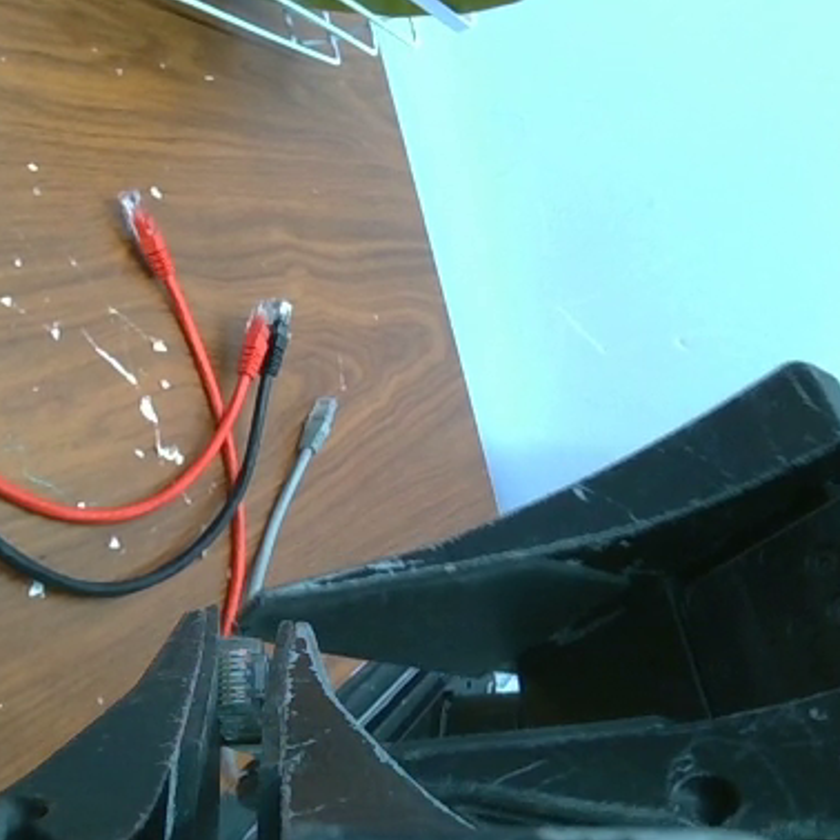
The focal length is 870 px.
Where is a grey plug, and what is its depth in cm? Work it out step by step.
Location: (238, 674)
Opposite edges: (243, 641), (243, 745)
Apparent size = 745 - 641 = 104 px
Actual size ≈ 1.6 cm
Distance = focal length × actual size / apparent size = 870 × 1.6 / 104 = 13.4 cm
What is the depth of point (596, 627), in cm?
19.5
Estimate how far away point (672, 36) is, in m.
0.682
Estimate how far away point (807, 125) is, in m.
0.649
